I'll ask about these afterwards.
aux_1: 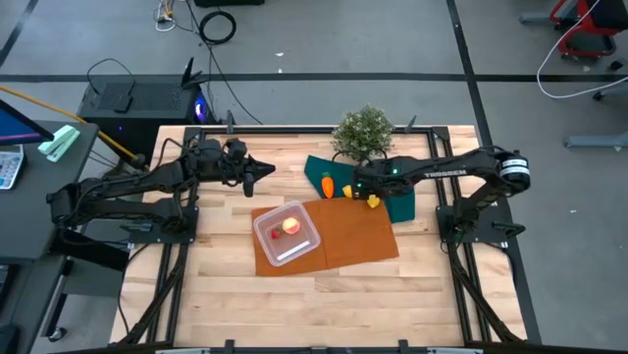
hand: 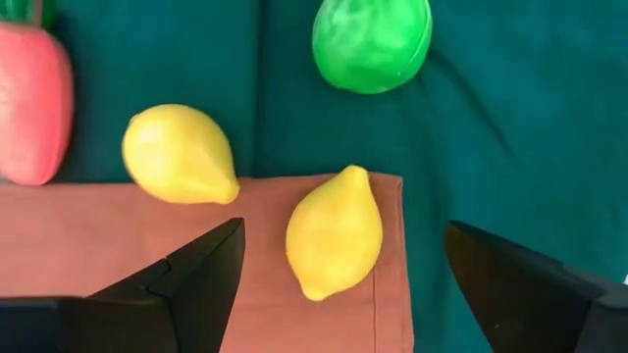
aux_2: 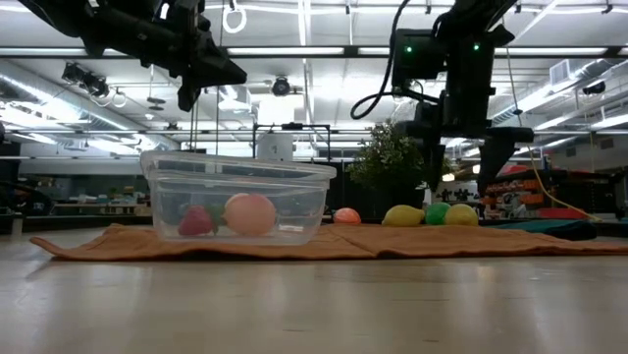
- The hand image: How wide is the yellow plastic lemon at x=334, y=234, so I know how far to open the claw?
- About 0.046 metres.
